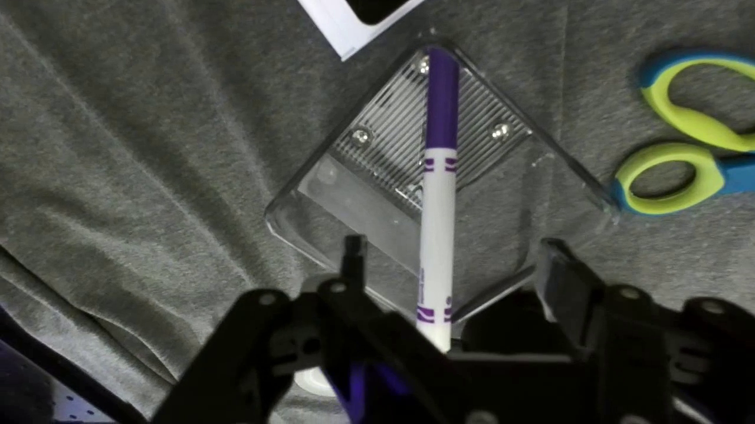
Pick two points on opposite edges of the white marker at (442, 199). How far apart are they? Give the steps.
Actual size ≈ 1.5 cm
Opposite edges: (422, 199), (455, 200)
Size in pixels = √((455 - 422)² + (200 - 199)²) = 33 px
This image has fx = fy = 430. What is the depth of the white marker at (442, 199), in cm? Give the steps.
Distance from the camera = focal length × actual size / size in pixels = 430 × 1.5 / 33 = 19.5 cm
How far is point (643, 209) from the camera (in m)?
0.237
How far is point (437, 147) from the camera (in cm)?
19.1
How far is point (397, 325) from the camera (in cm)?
9.7
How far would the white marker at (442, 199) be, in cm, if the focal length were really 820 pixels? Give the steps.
Distance from the camera = focal length × actual size / size in pixels = 820 × 1.5 / 33 = 37.3 cm
